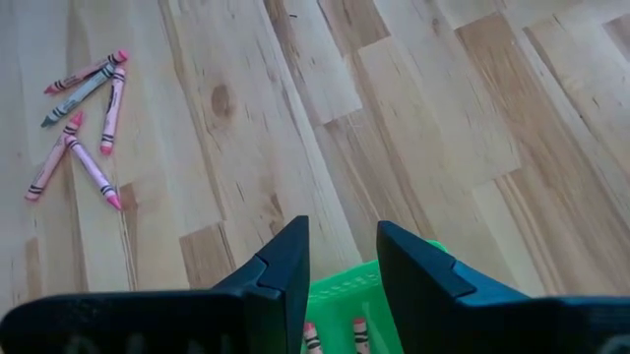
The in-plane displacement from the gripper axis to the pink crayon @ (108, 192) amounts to 19.6 centimetres left and 5.2 centimetres down.
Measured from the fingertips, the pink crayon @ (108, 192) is 25.6 centimetres away.
